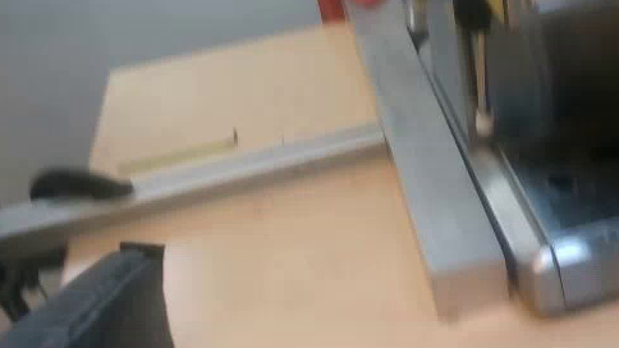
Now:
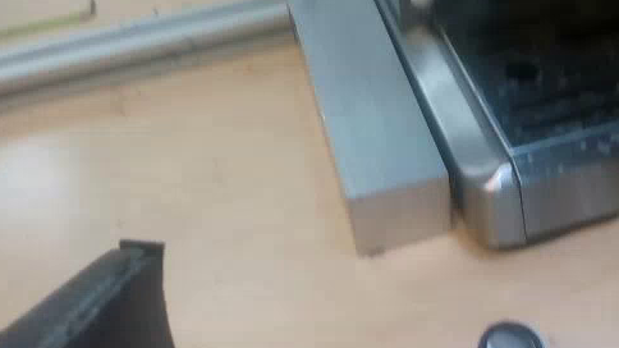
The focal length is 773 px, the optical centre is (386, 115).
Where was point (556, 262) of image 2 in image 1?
[592, 329]
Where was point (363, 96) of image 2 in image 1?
[442, 201]
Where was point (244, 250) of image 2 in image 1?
[353, 317]
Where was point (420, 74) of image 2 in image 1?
[483, 184]
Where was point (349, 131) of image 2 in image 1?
[431, 226]
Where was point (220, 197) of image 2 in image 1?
[334, 278]
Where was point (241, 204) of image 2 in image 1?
[349, 283]
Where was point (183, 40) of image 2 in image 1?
[305, 160]
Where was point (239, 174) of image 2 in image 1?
[348, 261]
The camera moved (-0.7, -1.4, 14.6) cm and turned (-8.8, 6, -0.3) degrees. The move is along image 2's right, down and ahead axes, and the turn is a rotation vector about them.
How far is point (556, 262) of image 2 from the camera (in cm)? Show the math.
Same point in image 1: (592, 329)
Lens distortion: small
With the camera's turn undone = (592, 329) rotated by (8.8, -6, 0.3) degrees = (502, 203)
Disparity in y = 203 − 262 = -59 px
Pixels from centre = 203 − 115 = 88 px
Depth = (focal length × move down − pixels from centre × move ahead) / disparity = (773 × (-1.4) − 88 × 14.6) / (-59) = (-1082.2 − 1284.8) / (-59) = -2367 / (-59) = 40.1 cm
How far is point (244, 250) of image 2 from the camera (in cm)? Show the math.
Same point in image 1: (353, 317)
Lens distortion: small
With the camera's turn undone = (353, 317) rotated by (8.8, -6, 0.3) degrees = (272, 195)
Disparity in y = 195 − 250 = -55 px
Pixels from centre = 195 − 115 = 80 px
Depth = (focal length × move down − pixels from centre × move ahead) / disparity = (773 × (-1.4) − 80 × 14.6) / (-55) = (-1082.2 − 1168) / (-55) = -2250.2 / (-55) = 40.9 cm
